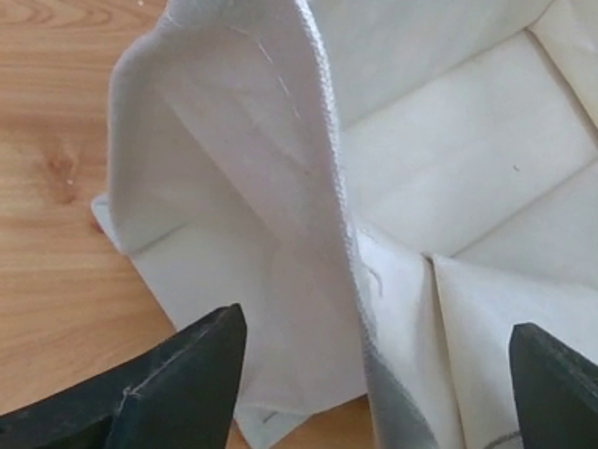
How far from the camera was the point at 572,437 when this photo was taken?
3.54 inches

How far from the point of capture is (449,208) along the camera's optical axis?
36.7 centimetres

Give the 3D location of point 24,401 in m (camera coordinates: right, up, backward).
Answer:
(-0.119, -0.078, -0.277)

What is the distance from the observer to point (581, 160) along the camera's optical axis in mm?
408

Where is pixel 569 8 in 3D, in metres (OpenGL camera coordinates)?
(0.180, 0.145, -0.391)

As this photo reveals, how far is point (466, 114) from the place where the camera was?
397 millimetres

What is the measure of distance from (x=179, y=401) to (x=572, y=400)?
6.7cm

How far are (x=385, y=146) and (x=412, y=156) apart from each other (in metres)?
0.018

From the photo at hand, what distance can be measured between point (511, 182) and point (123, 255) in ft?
0.795

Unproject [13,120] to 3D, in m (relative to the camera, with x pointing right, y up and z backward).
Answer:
(-0.140, 0.051, -0.323)

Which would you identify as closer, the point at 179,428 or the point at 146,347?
the point at 179,428

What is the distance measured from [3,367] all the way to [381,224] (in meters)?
0.199

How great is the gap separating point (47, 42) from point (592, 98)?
340mm

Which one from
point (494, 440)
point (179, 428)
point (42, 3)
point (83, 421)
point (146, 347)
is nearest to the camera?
point (83, 421)

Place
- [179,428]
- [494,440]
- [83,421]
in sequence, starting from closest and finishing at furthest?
[83,421] → [179,428] → [494,440]

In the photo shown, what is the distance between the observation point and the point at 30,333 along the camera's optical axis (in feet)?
0.944

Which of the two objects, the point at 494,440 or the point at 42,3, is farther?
the point at 42,3

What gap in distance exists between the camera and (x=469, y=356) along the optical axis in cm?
14.4

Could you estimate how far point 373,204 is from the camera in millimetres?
353

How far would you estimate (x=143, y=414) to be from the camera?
0.094m

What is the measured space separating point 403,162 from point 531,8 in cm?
14.4

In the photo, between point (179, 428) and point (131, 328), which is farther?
point (131, 328)

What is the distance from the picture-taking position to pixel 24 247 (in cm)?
30.1
